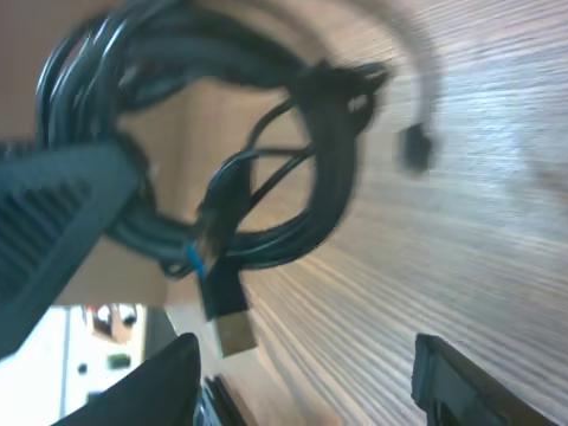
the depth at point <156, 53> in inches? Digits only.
4.4
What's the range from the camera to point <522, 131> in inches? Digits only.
6.5
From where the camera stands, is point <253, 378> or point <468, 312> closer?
point <468, 312>
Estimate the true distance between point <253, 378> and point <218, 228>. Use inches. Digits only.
13.2
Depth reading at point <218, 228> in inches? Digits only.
5.1
